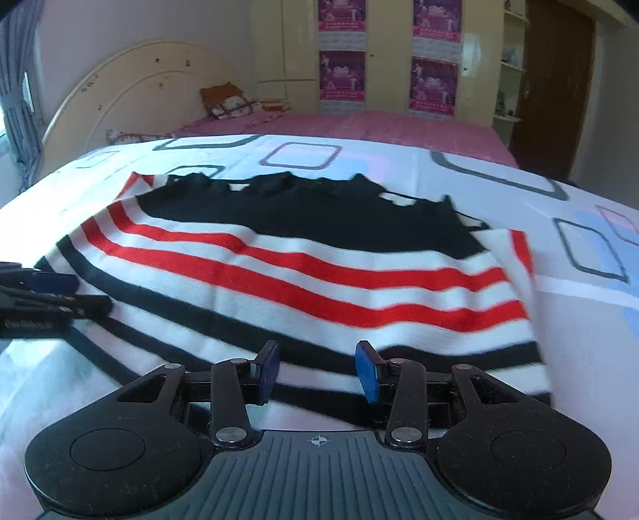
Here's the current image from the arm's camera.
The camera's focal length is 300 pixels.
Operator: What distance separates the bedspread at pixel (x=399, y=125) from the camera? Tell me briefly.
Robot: From where the picture was taken, the bedspread at pixel (x=399, y=125) is about 55.6 inches away.
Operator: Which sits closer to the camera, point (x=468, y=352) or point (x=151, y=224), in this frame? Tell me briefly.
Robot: Between point (x=468, y=352) and point (x=151, y=224), the one closer to the camera is point (x=468, y=352).
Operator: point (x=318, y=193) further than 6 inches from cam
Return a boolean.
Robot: True
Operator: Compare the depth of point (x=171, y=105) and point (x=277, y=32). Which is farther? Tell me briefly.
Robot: Of point (x=171, y=105) and point (x=277, y=32), the one sitting further away is point (x=277, y=32).
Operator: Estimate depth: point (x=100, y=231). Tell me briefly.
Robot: In camera coordinates, point (x=100, y=231) has a depth of 9.9 inches.
